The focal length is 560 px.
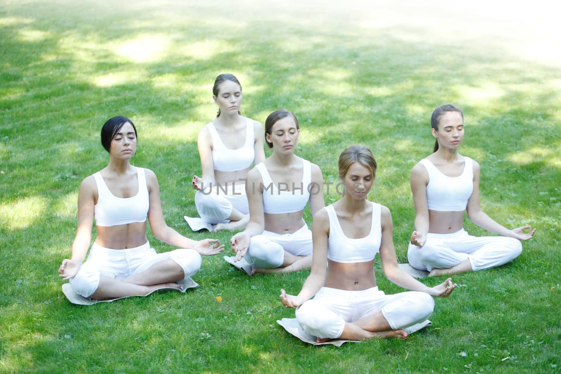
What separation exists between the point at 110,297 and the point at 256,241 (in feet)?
4.90

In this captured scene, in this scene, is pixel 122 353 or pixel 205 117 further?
pixel 205 117

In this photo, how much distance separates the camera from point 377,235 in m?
4.72

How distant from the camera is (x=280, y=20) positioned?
1825 cm

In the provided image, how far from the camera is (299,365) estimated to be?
4.23 meters

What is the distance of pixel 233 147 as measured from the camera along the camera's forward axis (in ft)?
24.5

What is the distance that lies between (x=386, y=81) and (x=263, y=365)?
9426 millimetres

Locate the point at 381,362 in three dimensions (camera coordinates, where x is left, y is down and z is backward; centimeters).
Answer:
(-77, 134, -428)

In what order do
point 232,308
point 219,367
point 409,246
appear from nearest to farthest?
point 219,367
point 232,308
point 409,246

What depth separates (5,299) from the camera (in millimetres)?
5246

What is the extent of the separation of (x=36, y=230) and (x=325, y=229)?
13.4 ft

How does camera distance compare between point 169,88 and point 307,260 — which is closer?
point 307,260

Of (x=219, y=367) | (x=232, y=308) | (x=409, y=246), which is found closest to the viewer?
(x=219, y=367)

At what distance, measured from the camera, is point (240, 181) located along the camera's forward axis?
24.8 feet

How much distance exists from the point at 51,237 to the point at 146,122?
424 centimetres

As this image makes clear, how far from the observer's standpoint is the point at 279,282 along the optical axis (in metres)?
5.70

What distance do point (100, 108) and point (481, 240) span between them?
788 cm

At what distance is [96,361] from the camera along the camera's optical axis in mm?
4297

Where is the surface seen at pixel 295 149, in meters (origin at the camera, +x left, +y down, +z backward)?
(-0.26, -0.66, -9.87)

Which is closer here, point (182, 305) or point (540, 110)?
point (182, 305)

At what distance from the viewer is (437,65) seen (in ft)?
44.7

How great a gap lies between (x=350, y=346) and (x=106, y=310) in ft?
7.31

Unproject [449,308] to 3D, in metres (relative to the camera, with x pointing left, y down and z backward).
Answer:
(-1.53, 1.10, -5.04)
